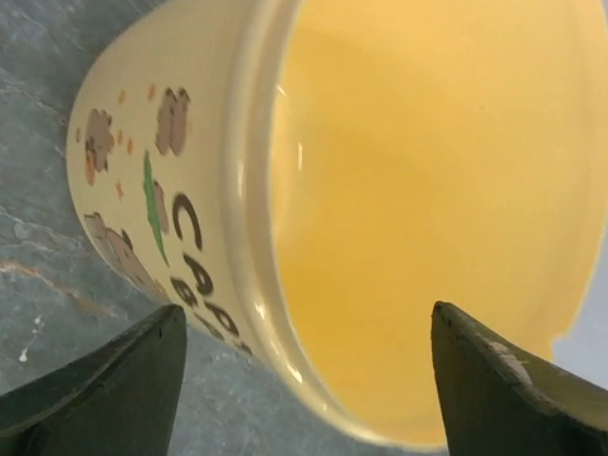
Of the surface at (15,306) and the surface at (520,370), nearest the camera position is the surface at (520,370).
Of the surface at (582,447) and the surface at (510,163), nearest the camera position is the surface at (582,447).
Of the surface at (126,372) and the surface at (238,221), nearest the camera position is the surface at (126,372).
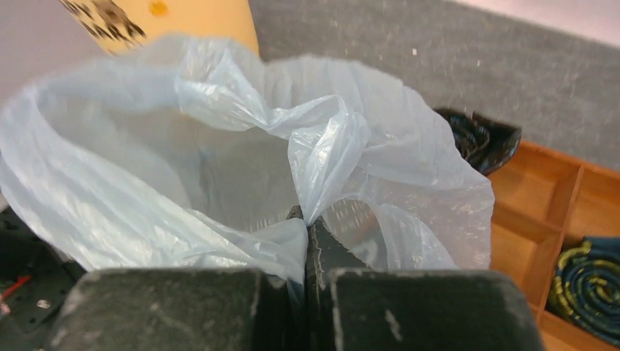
Of the surface at (426,75) and the surface at (96,22), nearest the camera position is the surface at (96,22).
Of the surface at (33,17) and the surface at (565,114), nearest the camera position is the surface at (565,114).
Of the surface at (577,64) and the surface at (62,294), nearest the camera position is the surface at (62,294).
